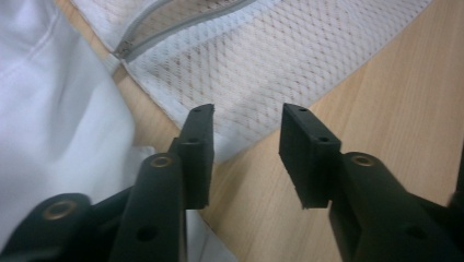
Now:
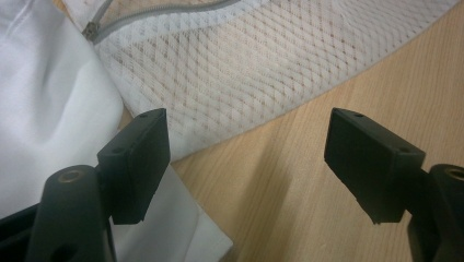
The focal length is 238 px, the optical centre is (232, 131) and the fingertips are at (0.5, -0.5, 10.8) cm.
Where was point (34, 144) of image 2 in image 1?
[46, 164]
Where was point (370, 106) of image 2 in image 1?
[375, 101]
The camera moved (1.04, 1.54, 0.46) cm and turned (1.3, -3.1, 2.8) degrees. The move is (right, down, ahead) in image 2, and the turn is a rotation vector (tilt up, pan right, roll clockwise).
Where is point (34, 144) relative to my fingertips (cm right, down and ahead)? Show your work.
Same point in image 1: (46, 164)
Lens distortion: small
Without the rotation = (46, 164) rotated by (-1.3, 3.1, -2.8) degrees = (67, 177)
Parallax in x = 67 − 34 = 33 px
Pixels from centre = 67 − 232 = -165 px
Depth = (focal length × move right − pixels from centre × move ahead) ÷ parallax = (238 × 1.04 − (-165) × 0.46) ÷ 33 = (247.52 − (-75.9)) ÷ 33 = 323.42 ÷ 33 = 9.8 cm
Right of the camera = (x − centre x) × depth ÷ focal length = (34 − 232) × 9.8 ÷ 238 = -8.2 cm
Down from the camera = (y − centre y) × depth ÷ focal length = (144 − 131) × 9.8 ÷ 238 = 0.5 cm
Offset = (right, down, depth) − fingertips = (-8.2, 0.5, 9.8) − (0.5, -0.5, 10.8) = (-8.7, 1.0, -1.0) cm
Would the fingertips close on that exact spot? no
